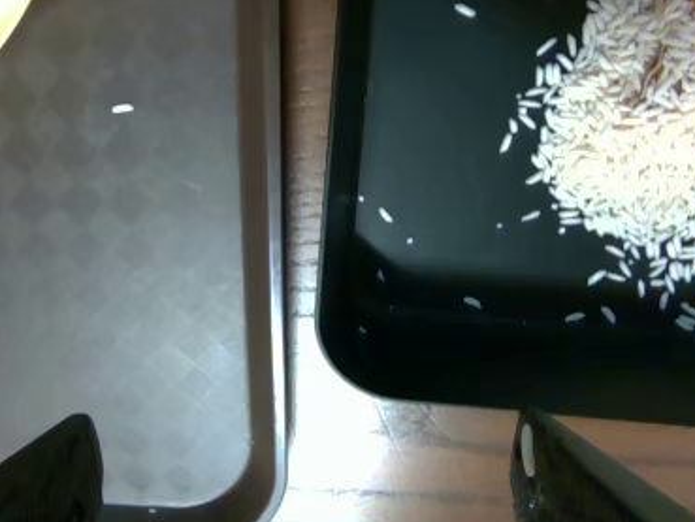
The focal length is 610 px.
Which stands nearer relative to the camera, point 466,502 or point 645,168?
point 645,168

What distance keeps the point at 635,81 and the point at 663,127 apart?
0.64 inches

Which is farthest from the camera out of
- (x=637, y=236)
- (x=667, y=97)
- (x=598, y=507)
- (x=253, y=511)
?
(x=253, y=511)

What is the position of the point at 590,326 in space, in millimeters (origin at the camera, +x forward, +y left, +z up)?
(217, -82, -22)

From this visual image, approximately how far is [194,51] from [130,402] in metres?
0.133

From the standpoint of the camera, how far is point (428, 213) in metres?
0.204

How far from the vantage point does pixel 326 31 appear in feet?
0.599

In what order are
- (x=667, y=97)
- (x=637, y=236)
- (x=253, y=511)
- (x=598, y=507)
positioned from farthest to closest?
1. (x=253, y=511)
2. (x=637, y=236)
3. (x=667, y=97)
4. (x=598, y=507)

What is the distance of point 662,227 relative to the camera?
0.670 ft

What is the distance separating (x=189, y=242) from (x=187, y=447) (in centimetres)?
8.6

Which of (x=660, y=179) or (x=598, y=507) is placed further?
(x=660, y=179)

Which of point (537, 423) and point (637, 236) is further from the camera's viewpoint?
point (637, 236)

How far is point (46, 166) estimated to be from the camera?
0.646ft

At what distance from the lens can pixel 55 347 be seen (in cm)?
22.2

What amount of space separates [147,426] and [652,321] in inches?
7.39

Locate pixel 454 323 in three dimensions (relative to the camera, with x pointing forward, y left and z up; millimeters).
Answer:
(215, -36, -21)

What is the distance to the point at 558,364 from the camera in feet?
0.663

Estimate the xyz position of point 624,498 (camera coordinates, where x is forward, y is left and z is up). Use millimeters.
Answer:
(69, -30, -25)

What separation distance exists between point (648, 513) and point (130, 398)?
20.2 cm

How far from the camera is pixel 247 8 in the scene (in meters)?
0.179

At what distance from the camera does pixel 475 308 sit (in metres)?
0.216

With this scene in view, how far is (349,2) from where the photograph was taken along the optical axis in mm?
178

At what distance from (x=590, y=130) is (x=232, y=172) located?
112mm
